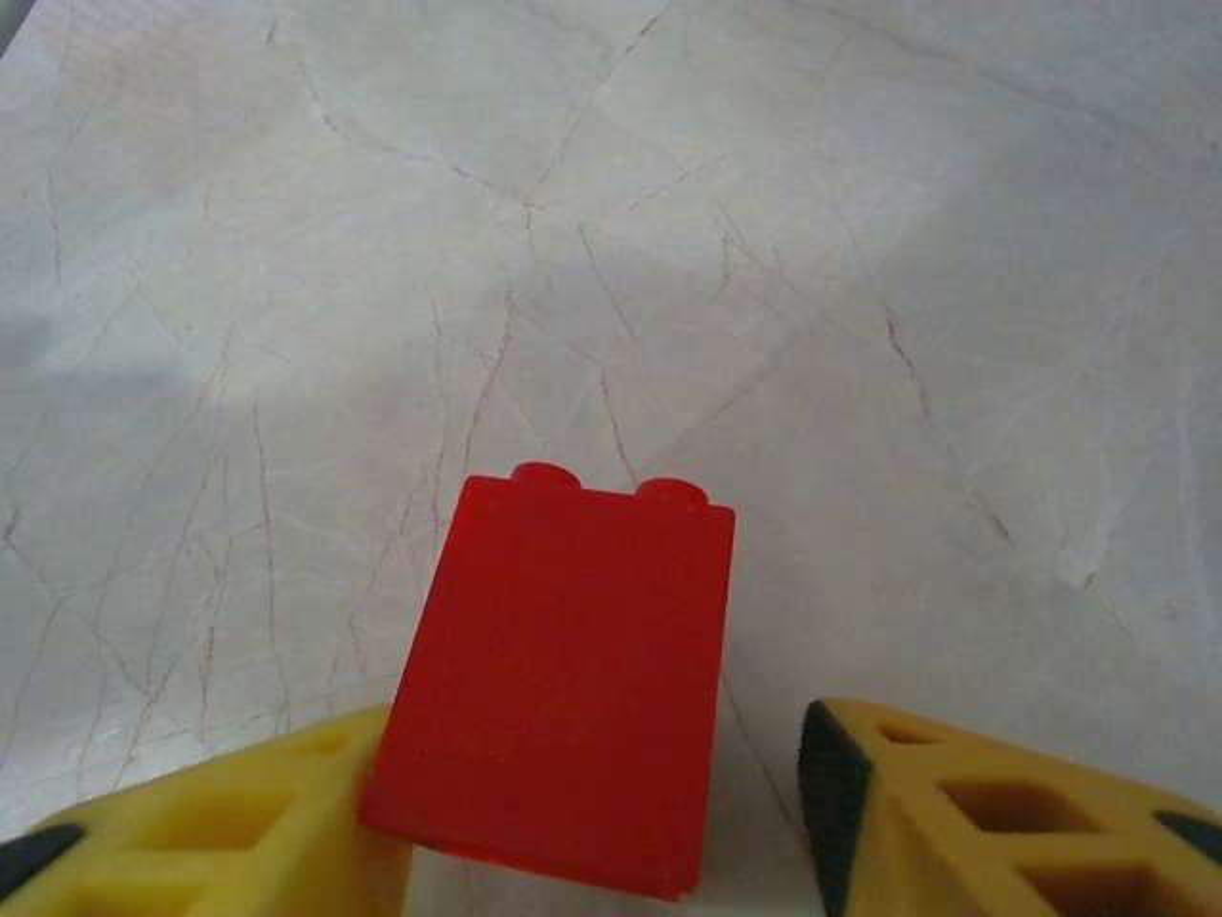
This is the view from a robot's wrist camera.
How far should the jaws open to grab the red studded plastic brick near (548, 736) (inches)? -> about 1.2 inches
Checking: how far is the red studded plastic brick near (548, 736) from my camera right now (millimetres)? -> about 72 millimetres
